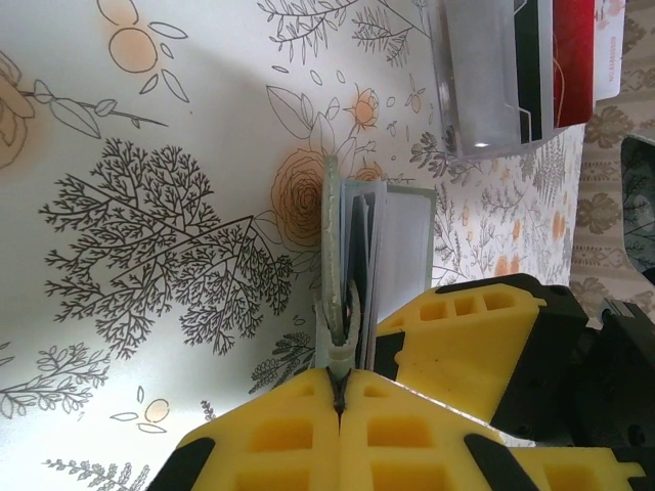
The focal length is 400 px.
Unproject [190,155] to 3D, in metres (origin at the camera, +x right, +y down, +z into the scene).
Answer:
(-0.042, -0.027, 0.120)

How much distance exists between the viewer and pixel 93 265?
10.2cm

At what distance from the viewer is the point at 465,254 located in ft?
0.951

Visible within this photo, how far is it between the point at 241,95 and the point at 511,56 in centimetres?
16.8

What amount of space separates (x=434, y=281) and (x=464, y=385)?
0.109m

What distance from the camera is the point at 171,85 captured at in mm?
113

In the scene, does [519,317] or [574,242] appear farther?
[574,242]

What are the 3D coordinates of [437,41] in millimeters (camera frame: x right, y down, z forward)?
(60, -116, 225)

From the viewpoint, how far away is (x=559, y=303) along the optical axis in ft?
0.459

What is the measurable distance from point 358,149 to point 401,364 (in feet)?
0.313

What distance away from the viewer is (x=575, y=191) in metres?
0.594

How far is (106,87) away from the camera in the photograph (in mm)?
100

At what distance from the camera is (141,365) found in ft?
0.375

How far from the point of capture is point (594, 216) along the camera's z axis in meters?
0.656

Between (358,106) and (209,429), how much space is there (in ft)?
0.493

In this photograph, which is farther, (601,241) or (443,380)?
(601,241)

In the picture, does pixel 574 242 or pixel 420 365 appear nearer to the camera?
pixel 420 365

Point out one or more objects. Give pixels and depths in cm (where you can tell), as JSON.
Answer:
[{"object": "red card", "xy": [573, 51], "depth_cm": 23.0}, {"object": "clear tray", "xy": [482, 82]}]
